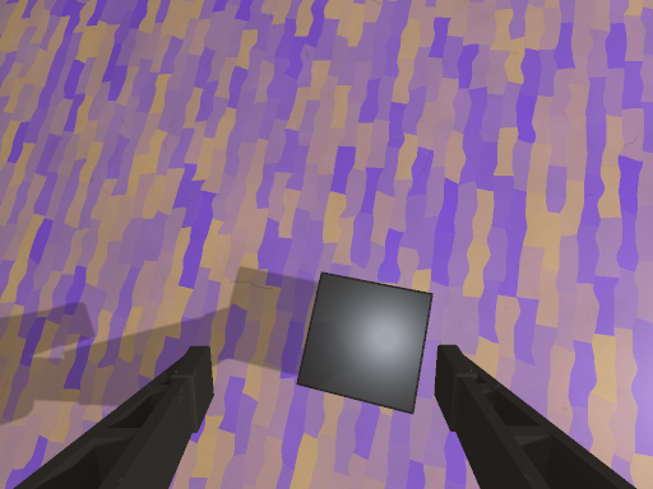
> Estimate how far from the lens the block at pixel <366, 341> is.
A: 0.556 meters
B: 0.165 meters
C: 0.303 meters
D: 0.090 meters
B
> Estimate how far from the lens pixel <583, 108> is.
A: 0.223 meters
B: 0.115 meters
A
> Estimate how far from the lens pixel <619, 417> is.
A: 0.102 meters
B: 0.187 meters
B
